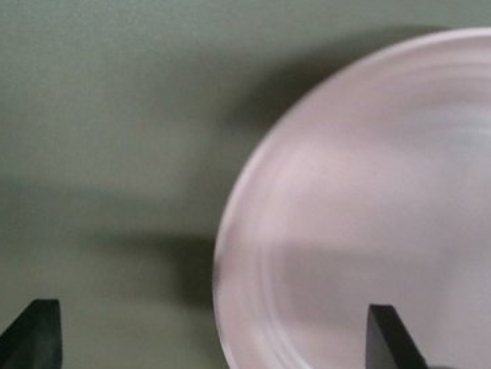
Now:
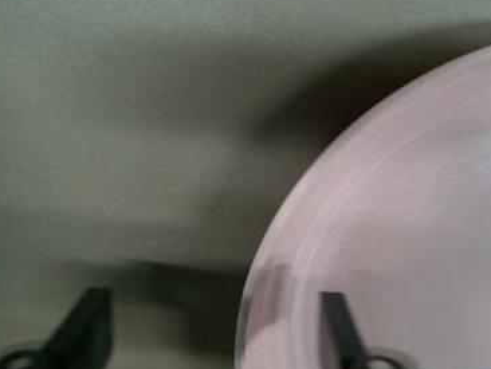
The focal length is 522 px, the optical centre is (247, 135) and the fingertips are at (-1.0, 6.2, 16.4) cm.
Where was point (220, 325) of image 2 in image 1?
[201, 280]
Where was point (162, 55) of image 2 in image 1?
[155, 58]
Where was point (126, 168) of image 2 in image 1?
[127, 148]
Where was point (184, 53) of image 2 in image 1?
[171, 55]
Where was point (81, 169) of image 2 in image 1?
[92, 149]
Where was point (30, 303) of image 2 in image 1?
[51, 263]
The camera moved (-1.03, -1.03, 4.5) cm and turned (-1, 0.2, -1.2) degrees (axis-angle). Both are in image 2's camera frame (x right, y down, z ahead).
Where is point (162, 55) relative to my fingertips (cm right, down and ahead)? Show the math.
In image 1: (155, 58)
Lens distortion: small
Corrected for the turn = (155, 58) rotated by (1, -0.2, 1.2) degrees = (155, 47)
Shift in y = 47 − 55 = -8 px, too small to triangulate
Depth by eye ≈ 15.1 cm
Right of the camera = (x − centre x) × depth ÷ focal length = (162 − 247) × 15.1 ÷ 522 = -2.5 cm
Down from the camera = (y − centre y) × depth ÷ focal length = (55 − 135) × 15.1 ÷ 522 = -2.3 cm
Offset = (right, down, depth) − fingertips = (-2.5, -2.3, 15.1) − (-1.0, 6.2, 16.4) = (-1.5, -8.5, -1.3) cm
If I closed now, would that point be between the fingertips? no
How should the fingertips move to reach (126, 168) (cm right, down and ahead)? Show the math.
In image 1: (127, 148)
Lens distortion: small
Corrected for the turn = (127, 148) rotated by (1, -0.2, 1.2) degrees = (125, 136)
Shift in y = 136 − 168 = -32 px
Pixels from centre = 136 − 135 = 1 px
Depth = (focal length × move down − pixels from centre × move ahead) ÷ shift = (522 × (-1.03) − 1 × 4.5) ÷ (-32) = (-537.66 − 4.5) ÷ (-32) = -542.16 ÷ (-32) = 16.9 cm
Right of the camera = (x − centre x) × depth ÷ focal length = (126 − 247) × 16.9 ÷ 522 = -3.9 cm
Down from the camera = (y − centre y) × depth ÷ focal length = (168 − 135) × 16.9 ÷ 522 = 1.1 cm
Offset = (right, down, depth) − fingertips = (-3.9, 1.1, 16.9) − (-1.0, 6.2, 16.4) = (-2.9, -5.1, 0.5) cm
If I closed now, would that point be between the fingertips? no
